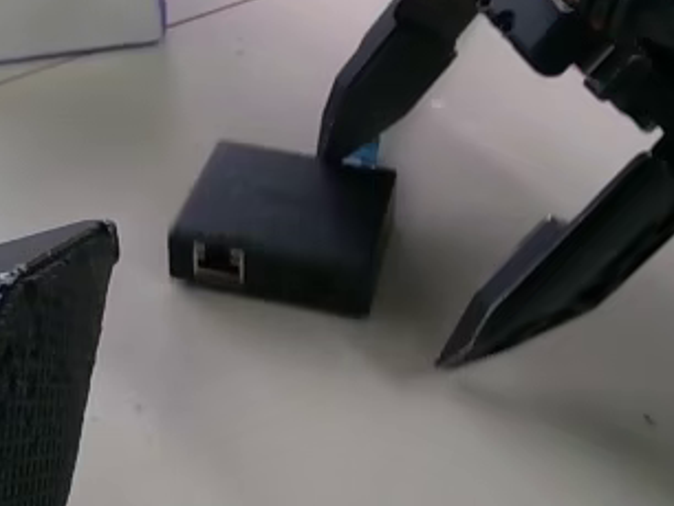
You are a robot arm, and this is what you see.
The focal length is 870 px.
please estimate depth for the spot at pixel (194,185)
Give it in meters. Tell me briefly.
Roughly 0.238 meters from the viewpoint.
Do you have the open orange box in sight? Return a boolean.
false
For the spot at pixel (234,126) and the spot at pixel (148,346), which is farther from the camera? Tell me briefly.
The farther one is the spot at pixel (234,126).
What's the 3D distance the small black box at (283,227) to the spot at pixel (472,425)? Give it in meters. Tell me briefly.
0.070 meters or so.
